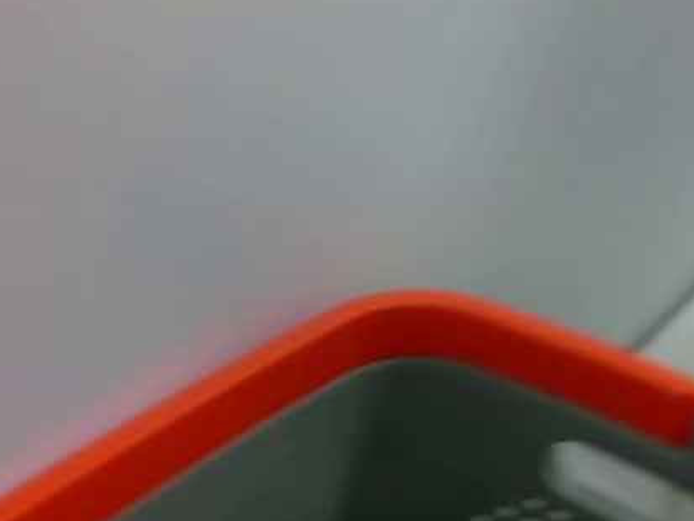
Q1. What's the z-distance of pixel 51,76 from the camera?
A1. Roughly 25.6 cm

Q2. I'd like the distance from the camera to pixel 657,142.
A2. Roughly 53.8 cm

Q3. need distance pixel 533,357 to pixel 353,320
A3. Roughly 6.3 cm

Q4. Camera distance of pixel 101,120?
A4. Roughly 27.2 cm

Q5. How big is the depth gap between pixel 377,84 and pixel 7,108?
A5. Roughly 9.9 cm

Q6. Is the camera more than 70 cm away from pixel 353,320?
A6. No

Q7. Find the depth of pixel 533,357.
A7. Roughly 33.7 cm

